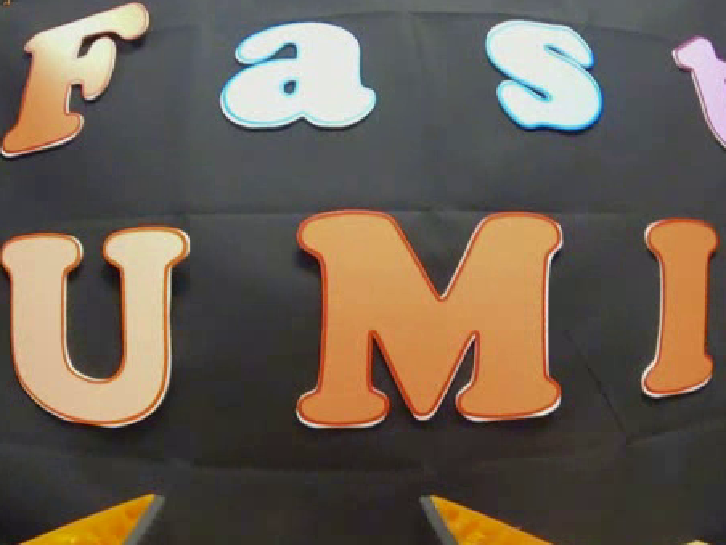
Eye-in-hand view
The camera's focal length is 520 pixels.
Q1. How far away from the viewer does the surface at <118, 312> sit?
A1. 0.755 meters

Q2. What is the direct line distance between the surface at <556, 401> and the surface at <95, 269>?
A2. 0.787 meters

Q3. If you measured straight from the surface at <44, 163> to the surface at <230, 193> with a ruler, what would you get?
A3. 0.384 meters

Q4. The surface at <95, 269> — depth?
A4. 0.763 meters

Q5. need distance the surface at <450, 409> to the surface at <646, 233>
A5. 0.479 meters

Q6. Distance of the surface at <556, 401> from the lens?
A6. 0.756 meters

